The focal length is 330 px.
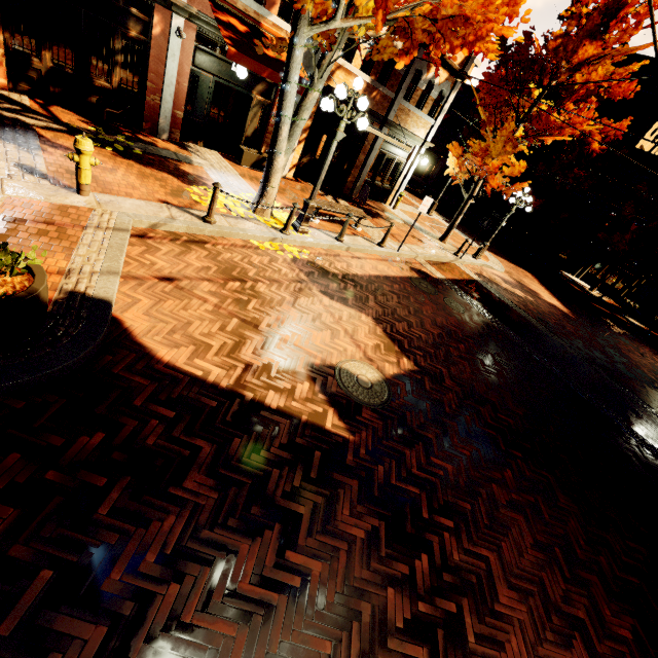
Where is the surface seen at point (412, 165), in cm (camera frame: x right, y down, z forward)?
(417, -817, 1639)

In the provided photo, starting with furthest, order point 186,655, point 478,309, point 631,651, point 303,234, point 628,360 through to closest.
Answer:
point 628,360
point 478,309
point 303,234
point 631,651
point 186,655

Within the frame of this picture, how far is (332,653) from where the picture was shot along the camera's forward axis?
8.64 ft

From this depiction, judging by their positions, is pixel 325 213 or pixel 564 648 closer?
pixel 564 648

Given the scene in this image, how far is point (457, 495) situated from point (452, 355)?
3723mm

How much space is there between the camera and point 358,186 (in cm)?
1537

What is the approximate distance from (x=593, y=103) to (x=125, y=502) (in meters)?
18.1

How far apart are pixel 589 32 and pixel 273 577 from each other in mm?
16350

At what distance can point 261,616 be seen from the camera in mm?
2623

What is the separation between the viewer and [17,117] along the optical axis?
718 cm

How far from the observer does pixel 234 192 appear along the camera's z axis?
30.5 feet

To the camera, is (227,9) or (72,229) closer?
(72,229)

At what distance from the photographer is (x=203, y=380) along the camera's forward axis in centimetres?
411

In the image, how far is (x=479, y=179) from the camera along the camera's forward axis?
47.4ft

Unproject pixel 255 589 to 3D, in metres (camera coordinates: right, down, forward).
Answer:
(-0.61, 2.17, 2.73)

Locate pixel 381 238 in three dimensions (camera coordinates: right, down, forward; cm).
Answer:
(196, -336, 1215)

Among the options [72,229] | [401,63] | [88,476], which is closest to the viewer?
[88,476]

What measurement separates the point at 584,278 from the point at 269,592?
35084 millimetres

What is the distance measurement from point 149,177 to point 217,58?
207 inches

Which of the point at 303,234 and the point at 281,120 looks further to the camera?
the point at 303,234

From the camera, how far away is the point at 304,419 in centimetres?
432

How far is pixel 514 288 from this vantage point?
15.8 meters

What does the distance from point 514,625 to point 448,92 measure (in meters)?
18.1
